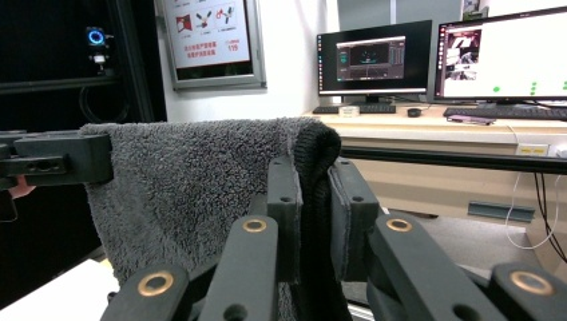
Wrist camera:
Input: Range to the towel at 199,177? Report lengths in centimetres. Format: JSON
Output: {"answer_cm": 12.2}
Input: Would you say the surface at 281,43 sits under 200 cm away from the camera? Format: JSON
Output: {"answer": true}
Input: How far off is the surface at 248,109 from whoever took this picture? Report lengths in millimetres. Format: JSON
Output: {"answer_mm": 1556}
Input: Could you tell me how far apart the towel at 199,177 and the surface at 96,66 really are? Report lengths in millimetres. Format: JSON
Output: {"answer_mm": 1637}
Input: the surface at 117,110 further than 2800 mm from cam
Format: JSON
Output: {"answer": false}
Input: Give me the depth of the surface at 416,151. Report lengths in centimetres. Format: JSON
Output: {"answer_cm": 94.0}
